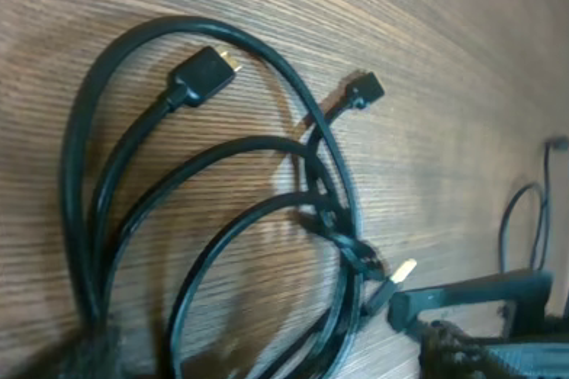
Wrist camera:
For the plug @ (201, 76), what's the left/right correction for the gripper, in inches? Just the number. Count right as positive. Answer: -1
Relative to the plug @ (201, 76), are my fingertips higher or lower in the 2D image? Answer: lower
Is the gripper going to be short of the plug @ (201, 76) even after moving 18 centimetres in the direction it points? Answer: no
